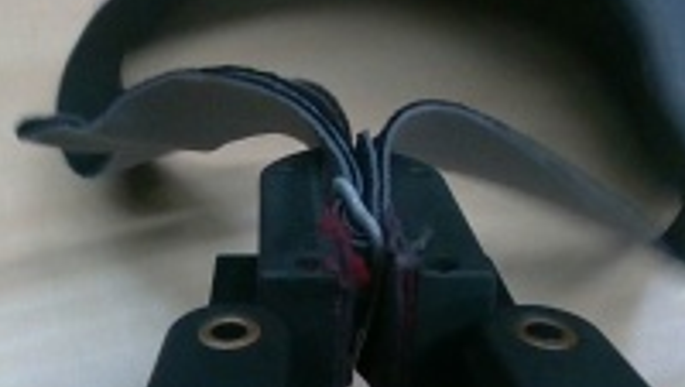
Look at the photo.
distance from camera to the spot at (x=570, y=142), in cm?
Answer:
20
Could you figure out which of the spot at (x=518, y=327) and the spot at (x=5, y=138) is farther away?
Answer:
spot at (x=5, y=138)
I want the depth gap: how far behind the spot at (x=470, y=296) is the spot at (x=118, y=309), in cm?
Answer:
8
